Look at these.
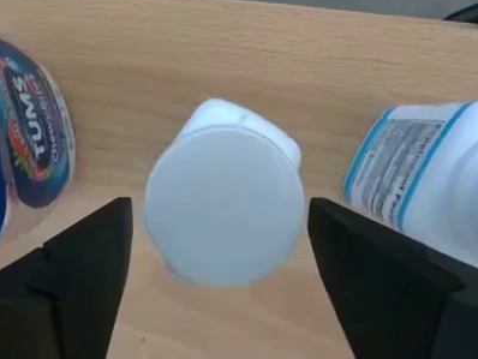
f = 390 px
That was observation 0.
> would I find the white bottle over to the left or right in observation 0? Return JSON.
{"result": "right"}
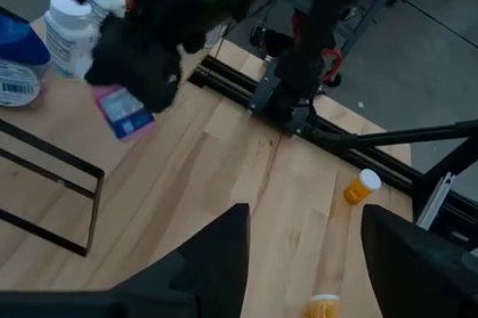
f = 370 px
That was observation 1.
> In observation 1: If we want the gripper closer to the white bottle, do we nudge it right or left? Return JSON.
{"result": "left"}
